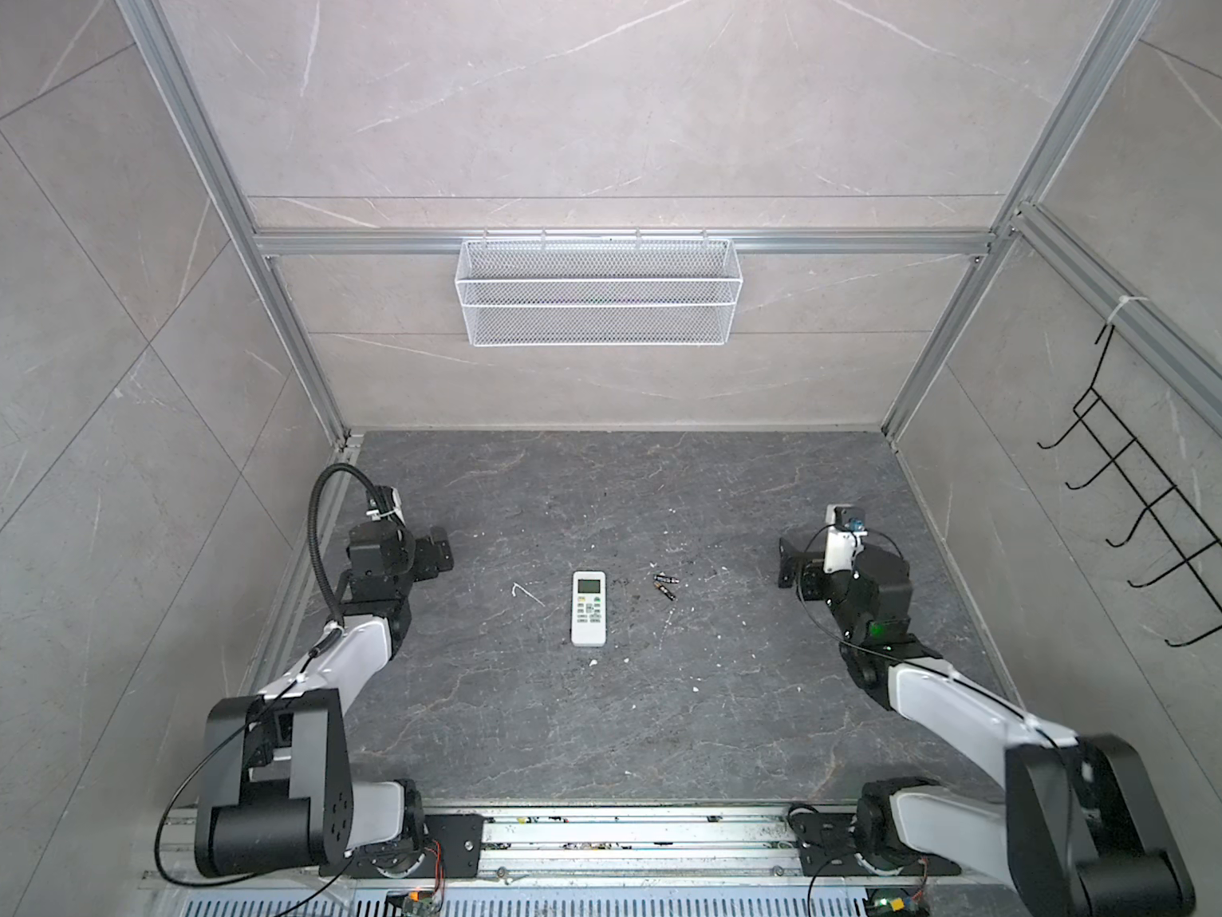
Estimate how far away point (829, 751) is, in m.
0.829
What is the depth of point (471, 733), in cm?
84.5
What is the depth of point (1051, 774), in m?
0.432
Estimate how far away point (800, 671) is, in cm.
90.3
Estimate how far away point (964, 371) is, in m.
1.055
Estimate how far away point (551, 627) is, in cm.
94.6
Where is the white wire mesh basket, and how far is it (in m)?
(549, 302), 0.896 m
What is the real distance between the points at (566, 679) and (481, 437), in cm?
54.8
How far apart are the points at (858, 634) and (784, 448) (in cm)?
58.1
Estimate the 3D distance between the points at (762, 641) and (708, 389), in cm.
51.7
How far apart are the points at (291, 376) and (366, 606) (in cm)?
61.6
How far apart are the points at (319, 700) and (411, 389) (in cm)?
82.5
